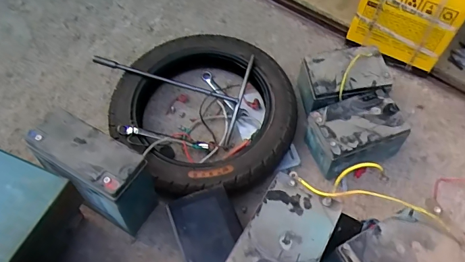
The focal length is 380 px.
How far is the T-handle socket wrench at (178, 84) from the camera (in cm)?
78.0
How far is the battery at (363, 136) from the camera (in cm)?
70.1
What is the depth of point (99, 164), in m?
0.585
